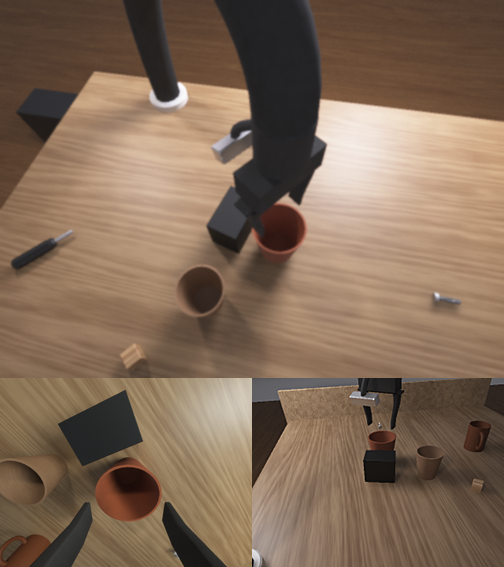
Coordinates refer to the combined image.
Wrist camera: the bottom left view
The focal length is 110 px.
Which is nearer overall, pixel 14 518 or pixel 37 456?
pixel 37 456

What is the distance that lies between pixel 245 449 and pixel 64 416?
34.4cm

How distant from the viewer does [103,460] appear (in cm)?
22.1

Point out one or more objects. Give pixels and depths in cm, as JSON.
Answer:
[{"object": "bolt", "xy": [174, 553], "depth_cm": 30.1}, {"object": "box", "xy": [102, 429], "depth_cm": 12.8}, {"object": "cup", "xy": [128, 491], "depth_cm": 21.5}, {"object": "mug", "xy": [24, 550], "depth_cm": 26.3}]

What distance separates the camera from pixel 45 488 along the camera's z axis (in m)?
0.15

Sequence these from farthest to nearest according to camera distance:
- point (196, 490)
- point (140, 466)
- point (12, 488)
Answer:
1. point (196, 490)
2. point (12, 488)
3. point (140, 466)

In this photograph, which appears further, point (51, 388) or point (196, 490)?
point (196, 490)

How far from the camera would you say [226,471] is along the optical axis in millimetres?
225

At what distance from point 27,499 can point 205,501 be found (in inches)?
13.98

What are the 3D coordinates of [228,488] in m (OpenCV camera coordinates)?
(0.226, 0.035, 0.240)

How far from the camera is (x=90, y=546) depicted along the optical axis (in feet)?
1.04

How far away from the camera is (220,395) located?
0.580 feet

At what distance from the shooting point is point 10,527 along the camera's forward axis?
0.30 meters

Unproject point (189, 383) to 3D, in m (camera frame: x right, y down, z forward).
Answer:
(0.101, -0.141, 0.172)

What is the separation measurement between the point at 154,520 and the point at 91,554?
0.22 metres

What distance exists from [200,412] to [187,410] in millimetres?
23

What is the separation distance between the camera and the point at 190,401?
181mm

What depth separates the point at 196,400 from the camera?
18.0 centimetres
